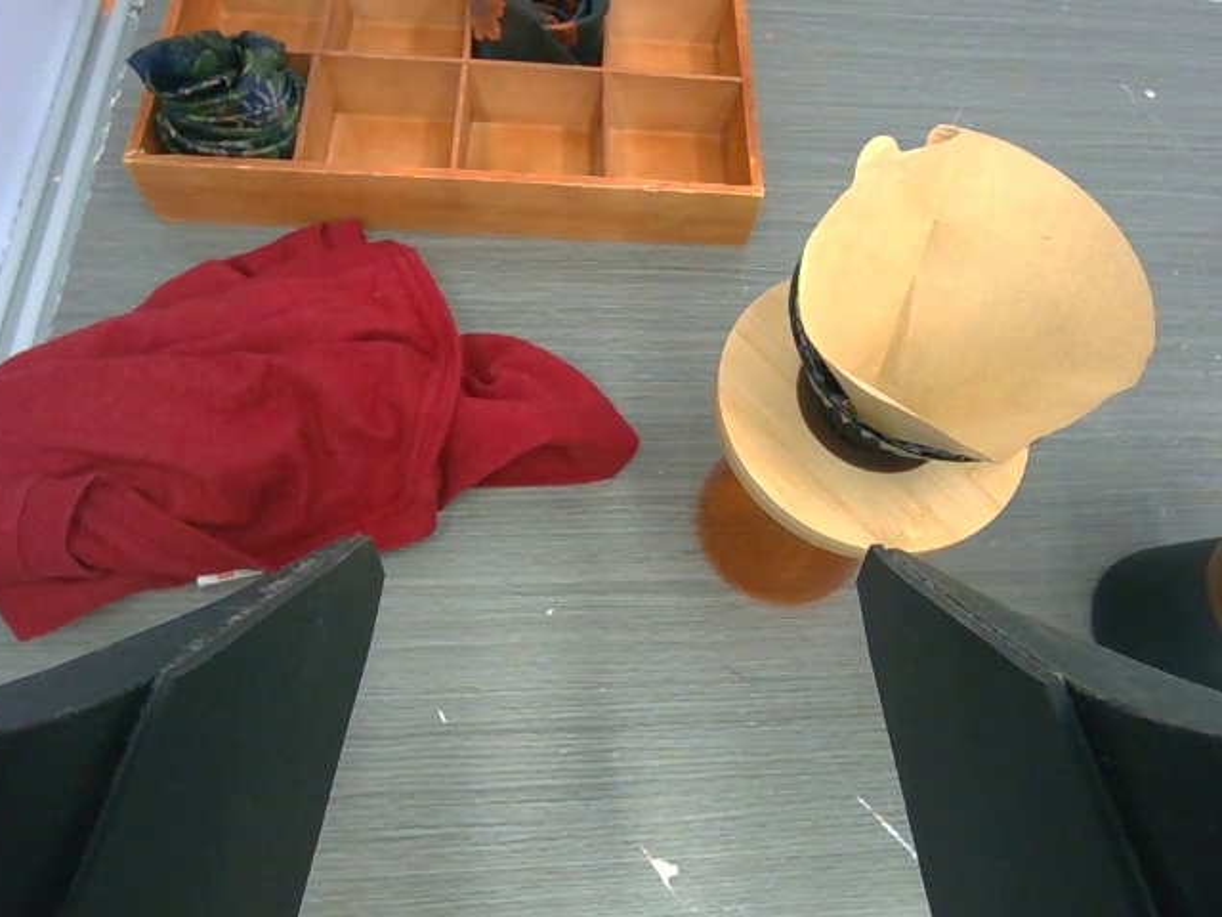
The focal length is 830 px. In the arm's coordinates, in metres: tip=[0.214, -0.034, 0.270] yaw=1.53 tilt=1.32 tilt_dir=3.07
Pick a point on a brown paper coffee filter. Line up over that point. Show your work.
Brown paper coffee filter: at (974, 291)
Going straight down, the gripper lands at: (568, 743)
Offset right in the picture: about 0.130 m
Offset up in the picture: about 0.125 m
Picture right, in the arm's axes = (cos(yaw), sin(yaw)) = (cos(1.53), sin(1.53)) = (0.041, 0.999)
Picture up, in the arm's axes = (-sin(yaw), cos(yaw)) = (-0.999, 0.041)
Move = offset right * picture right + offset up * picture up = 0.130 * (0.041, 0.999) + 0.125 * (-0.999, 0.041) = (-0.120, 0.135) m
New position = tip + move = (0.214, -0.034) + (-0.120, 0.135) = (0.094, 0.101) m
Length of the move = sqrt((-0.120)^2 + 0.135^2) = 0.181 m
Lined up already (within 0.02 m)? 0.181 >= 0.02, so no
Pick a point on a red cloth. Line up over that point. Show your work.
Red cloth: at (266, 419)
Going straight down, the gripper lands at: (568, 743)
Offset right in the picture: about -0.145 m
Offset up in the picture: about 0.134 m
Picture right, in the arm's axes = (cos(yaw), sin(yaw)) = (cos(1.53), sin(1.53)) = (0.041, 0.999)
Picture up, in the arm's axes = (-sin(yaw), cos(yaw)) = (-0.999, 0.041)
Move = offset right * picture right + offset up * picture up = -0.145 * (0.041, 0.999) + 0.134 * (-0.999, 0.041) = (-0.140, -0.139) m
New position = tip + move = (0.214, -0.034) + (-0.140, -0.139) = (0.074, -0.173) m
Length of the move = sqrt((-0.140)^2 + (-0.139)^2) = 0.197 m
Lined up already (within 0.02 m)? 0.197 >= 0.02, so no
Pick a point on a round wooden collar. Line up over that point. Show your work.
Round wooden collar: at (850, 501)
Going straight down, the gripper lands at: (568, 743)
Offset right in the picture: about 0.093 m
Offset up in the picture: about 0.065 m
Picture right, in the arm's axes = (cos(yaw), sin(yaw)) = (cos(1.53), sin(1.53)) = (0.041, 0.999)
Picture up, in the arm's axes = (-sin(yaw), cos(yaw)) = (-0.999, 0.041)
Move = offset right * picture right + offset up * picture up = 0.093 * (0.041, 0.999) + 0.065 * (-0.999, 0.041) = (-0.061, 0.096) m
New position = tip + move = (0.214, -0.034) + (-0.061, 0.096) = (0.153, 0.062) m
Length of the move = sqrt((-0.061)^2 + 0.096^2) = 0.114 m
Lined up already (within 0.02 m)? 0.114 >= 0.02, so no
